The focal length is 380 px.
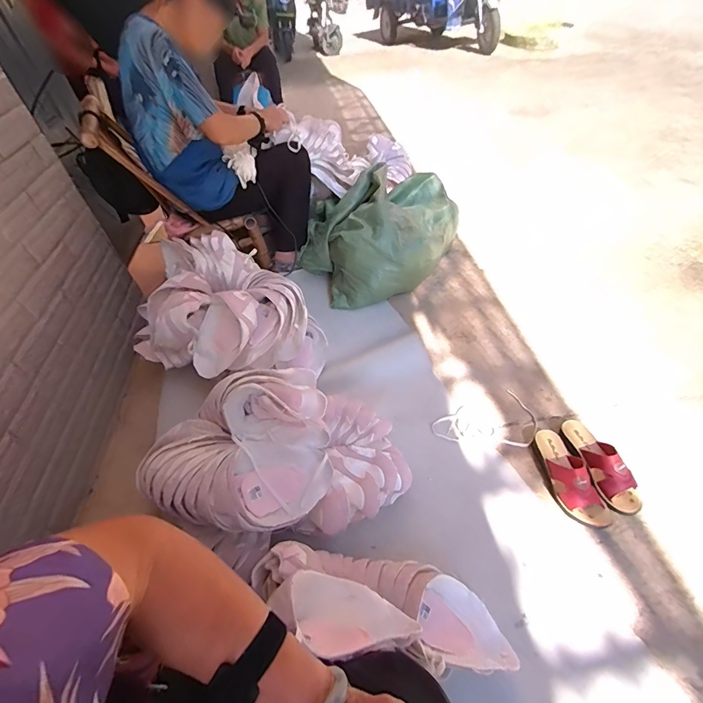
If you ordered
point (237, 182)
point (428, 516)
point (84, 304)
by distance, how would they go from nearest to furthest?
point (428, 516) < point (84, 304) < point (237, 182)

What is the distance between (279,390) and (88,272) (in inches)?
26.23

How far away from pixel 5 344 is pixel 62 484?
318 mm

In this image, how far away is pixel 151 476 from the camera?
0.738 metres

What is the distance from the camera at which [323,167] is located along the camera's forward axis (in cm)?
143.4

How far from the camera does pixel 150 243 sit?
1768 mm

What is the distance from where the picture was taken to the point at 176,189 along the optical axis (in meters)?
1.191

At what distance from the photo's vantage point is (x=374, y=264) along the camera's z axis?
1.228m

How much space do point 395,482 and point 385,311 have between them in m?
0.650

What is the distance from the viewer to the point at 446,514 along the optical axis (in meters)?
0.830

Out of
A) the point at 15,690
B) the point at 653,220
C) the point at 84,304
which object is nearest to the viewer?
the point at 15,690

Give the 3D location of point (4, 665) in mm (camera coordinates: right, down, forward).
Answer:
(-159, 144, 174)

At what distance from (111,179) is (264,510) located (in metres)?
1.195

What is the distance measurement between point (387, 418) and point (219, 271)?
62.8 centimetres

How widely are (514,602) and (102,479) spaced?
992 millimetres

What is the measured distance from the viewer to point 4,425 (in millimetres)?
729

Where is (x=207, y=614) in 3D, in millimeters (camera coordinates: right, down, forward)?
(-110, 201, 291)

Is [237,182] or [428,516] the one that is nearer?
[428,516]

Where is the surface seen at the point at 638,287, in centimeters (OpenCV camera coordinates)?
(123.6, -27.5, 163.7)

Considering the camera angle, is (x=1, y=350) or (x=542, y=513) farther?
(x=542, y=513)

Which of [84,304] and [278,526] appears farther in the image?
[84,304]

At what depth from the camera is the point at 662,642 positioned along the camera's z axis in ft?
2.186

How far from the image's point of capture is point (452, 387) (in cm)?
110.4
